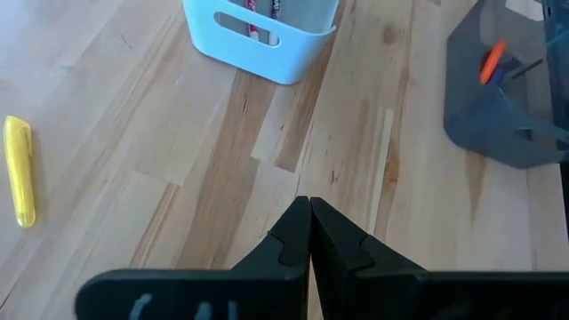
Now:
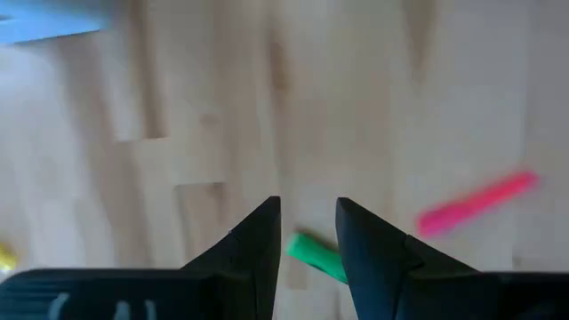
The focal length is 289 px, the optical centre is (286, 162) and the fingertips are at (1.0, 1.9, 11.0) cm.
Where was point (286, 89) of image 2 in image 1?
[396, 182]
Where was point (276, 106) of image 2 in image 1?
[386, 191]
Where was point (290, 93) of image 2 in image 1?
[397, 186]
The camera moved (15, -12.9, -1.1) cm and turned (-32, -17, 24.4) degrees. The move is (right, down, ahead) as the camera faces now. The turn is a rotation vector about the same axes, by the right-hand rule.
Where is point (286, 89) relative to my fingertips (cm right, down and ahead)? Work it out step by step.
Match in image 1: (396, 182)
Lens distortion: small
With the camera's turn undone = (396, 182) rotated by (32, 17, -24.4) degrees = (502, -100)
Parallax in x = 502 − 286 = 216 px
Pixels from centre = 502 − 286 = 216 px
Depth = (focal length × move right − pixels from centre × move ahead) ÷ parallax = (289 × 15 − 216 × (-1.1)) ÷ 216 = (4335 − (-237.6)) ÷ 216 = 4572.6 ÷ 216 = 21.2 cm
Right of the camera = (x − centre x) × depth ÷ focal length = (286 − 286) × 21.2 ÷ 289 = 0.0 cm
Down from the camera = (y − centre y) × depth ÷ focal length = (89 − 162) × 21.2 ÷ 289 = -5.4 cm
Offset = (right, down, depth) − fingertips = (0.0, -5.4, 21.2) − (1.0, 1.9, 11.0) = (-1.0, -7.3, 10.2) cm
Between the fingers? no
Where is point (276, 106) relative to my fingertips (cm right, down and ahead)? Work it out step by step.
Match in image 1: (386, 191)
Lens distortion: small
With the camera's turn undone = (386, 191) rotated by (32, 17, -24.4) degrees = (488, -76)
Parallax in x = 488 − 276 = 212 px
Pixels from centre = 488 − 286 = 202 px
Depth = (focal length × move right − pixels from centre × move ahead) ÷ parallax = (289 × 15 − 202 × (-1.1)) ÷ 212 = (4335 − (-222.2)) ÷ 212 = 4557.2 ÷ 212 = 21.5 cm
Right of the camera = (x − centre x) × depth ÷ focal length = (276 − 286) × 21.5 ÷ 289 = -0.7 cm
Down from the camera = (y − centre y) × depth ÷ focal length = (106 − 162) × 21.5 ÷ 289 = -4.2 cm
Offset = (right, down, depth) − fingertips = (-0.7, -4.2, 21.5) − (1.0, 1.9, 11.0) = (-1.7, -6.1, 10.5) cm
Between the fingers? no
